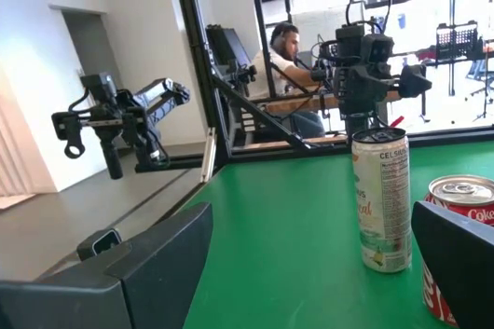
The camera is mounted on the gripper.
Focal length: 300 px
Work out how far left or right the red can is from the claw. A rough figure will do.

right 5 in

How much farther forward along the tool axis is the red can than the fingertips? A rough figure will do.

about 4 in

